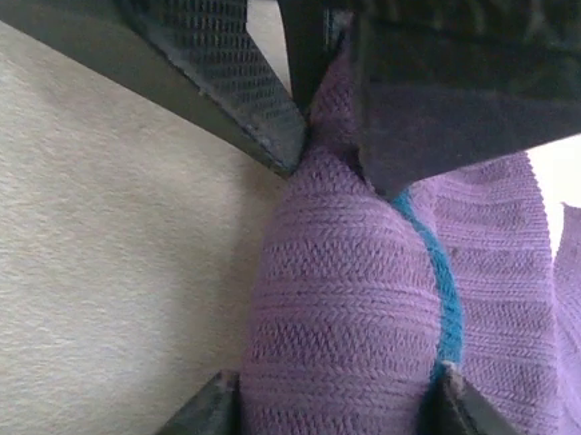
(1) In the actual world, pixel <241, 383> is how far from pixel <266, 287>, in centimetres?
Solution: 1.6 cm
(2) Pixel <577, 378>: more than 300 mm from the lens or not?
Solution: No
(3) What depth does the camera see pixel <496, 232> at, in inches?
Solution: Around 4.9 in.
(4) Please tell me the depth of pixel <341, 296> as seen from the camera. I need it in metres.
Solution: Its depth is about 0.082 m.
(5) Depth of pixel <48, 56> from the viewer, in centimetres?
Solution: It's roughly 9.7 cm from the lens.
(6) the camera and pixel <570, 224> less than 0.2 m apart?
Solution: Yes
